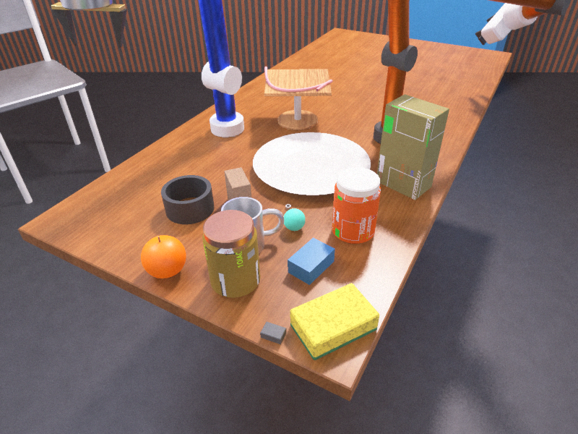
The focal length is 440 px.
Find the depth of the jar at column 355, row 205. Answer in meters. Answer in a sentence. It's 0.705 metres away.
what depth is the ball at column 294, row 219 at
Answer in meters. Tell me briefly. Looks like 0.768 metres.
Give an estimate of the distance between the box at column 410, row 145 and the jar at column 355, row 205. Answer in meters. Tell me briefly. Best guess: 0.191 metres.
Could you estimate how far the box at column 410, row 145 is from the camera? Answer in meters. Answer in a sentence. The box at column 410, row 145 sits about 0.807 metres away.
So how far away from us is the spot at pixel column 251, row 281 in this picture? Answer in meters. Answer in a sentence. It's roughly 0.663 metres from the lens.
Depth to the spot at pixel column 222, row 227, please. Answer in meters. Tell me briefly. Roughly 0.623 metres.
